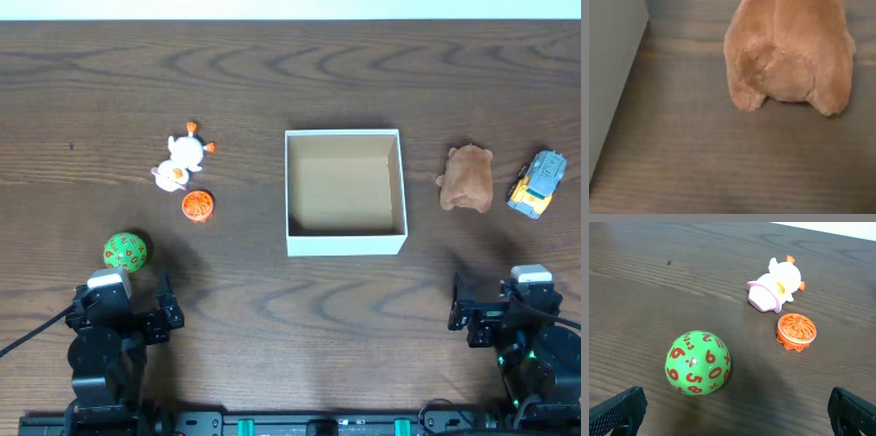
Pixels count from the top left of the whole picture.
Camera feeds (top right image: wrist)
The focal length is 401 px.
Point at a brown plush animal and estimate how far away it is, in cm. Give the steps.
Position in the image: (792, 33)
Edges: (730, 25), (849, 33)
Span in the image = √((849 − 730)² + (33 − 25)²) = 119 px
Physical span ≈ 7.4 cm
Depth = focal length × physical span / span in the image = 401 × 7.4 / 119 = 24.9 cm
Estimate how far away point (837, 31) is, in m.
0.24
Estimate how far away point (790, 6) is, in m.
0.23
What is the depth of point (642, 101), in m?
0.29
